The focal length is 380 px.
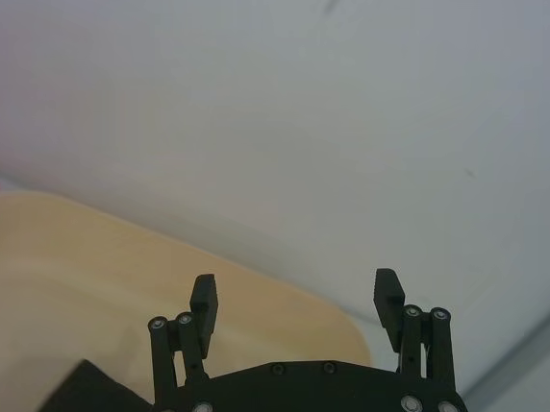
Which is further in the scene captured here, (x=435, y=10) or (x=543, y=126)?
(x=543, y=126)

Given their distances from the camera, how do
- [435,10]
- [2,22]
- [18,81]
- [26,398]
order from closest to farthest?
[26,398] → [435,10] → [2,22] → [18,81]

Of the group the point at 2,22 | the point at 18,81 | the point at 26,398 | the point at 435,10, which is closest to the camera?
the point at 26,398

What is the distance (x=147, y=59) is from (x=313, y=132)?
18.1cm

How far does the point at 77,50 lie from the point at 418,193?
38.3 cm

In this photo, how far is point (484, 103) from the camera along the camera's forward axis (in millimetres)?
364

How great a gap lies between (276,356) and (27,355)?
21.6 cm

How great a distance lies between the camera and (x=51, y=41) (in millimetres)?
367

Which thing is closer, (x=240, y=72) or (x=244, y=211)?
(x=240, y=72)

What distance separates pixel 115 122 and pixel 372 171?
0.280 m

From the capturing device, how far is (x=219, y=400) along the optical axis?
104 mm

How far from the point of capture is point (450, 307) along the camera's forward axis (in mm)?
489

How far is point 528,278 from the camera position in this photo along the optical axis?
45.8 cm

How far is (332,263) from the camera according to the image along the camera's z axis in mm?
471

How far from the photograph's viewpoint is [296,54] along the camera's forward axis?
1.175 feet

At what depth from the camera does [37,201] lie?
33.1 centimetres

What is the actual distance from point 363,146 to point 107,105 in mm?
272

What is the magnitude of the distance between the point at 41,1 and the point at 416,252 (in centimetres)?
47.1

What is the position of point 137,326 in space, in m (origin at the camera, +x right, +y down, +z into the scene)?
(-0.128, 0.111, 0.353)

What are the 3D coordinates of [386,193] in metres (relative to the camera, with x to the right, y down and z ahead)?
(0.123, -0.014, 0.418)

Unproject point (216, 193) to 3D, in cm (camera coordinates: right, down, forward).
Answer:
(-6.6, -1.4, 43.6)

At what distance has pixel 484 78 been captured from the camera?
1.159 ft
